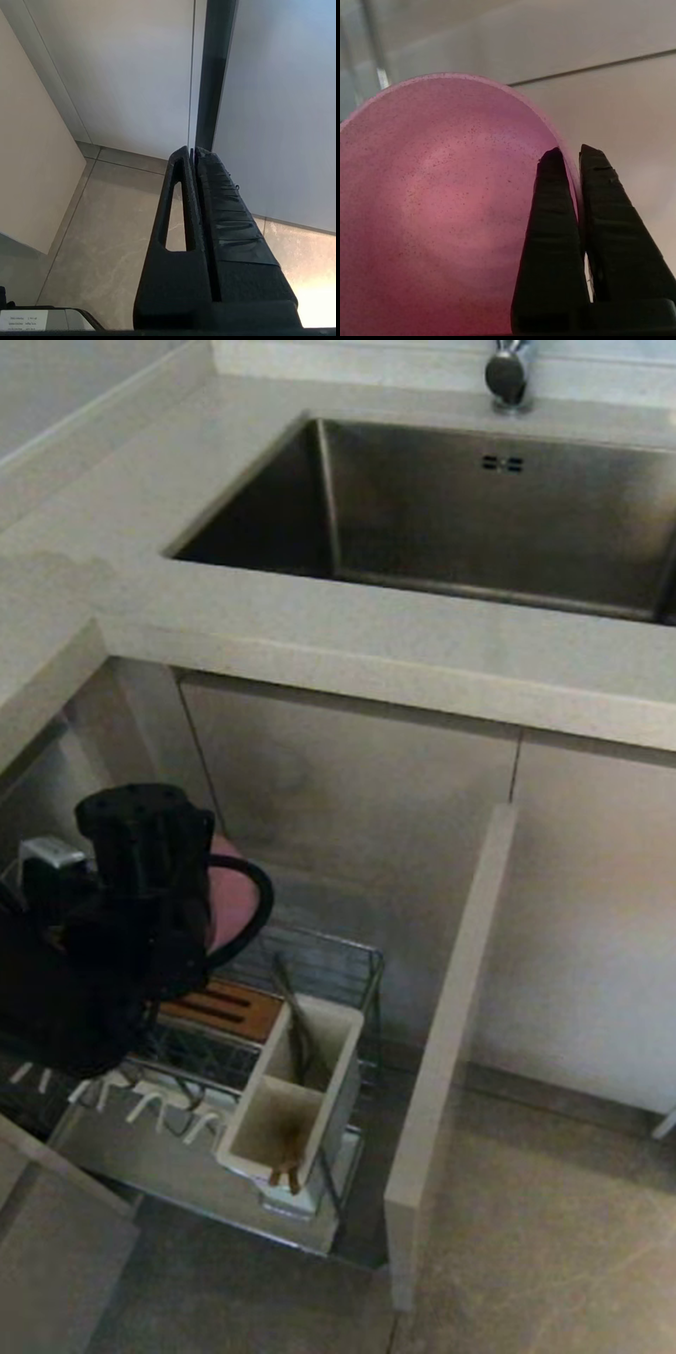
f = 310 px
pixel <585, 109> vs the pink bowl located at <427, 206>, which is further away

Pixel <585, 109>.

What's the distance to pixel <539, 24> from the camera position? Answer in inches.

8.8 inches.

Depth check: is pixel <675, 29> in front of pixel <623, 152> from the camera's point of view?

Yep.

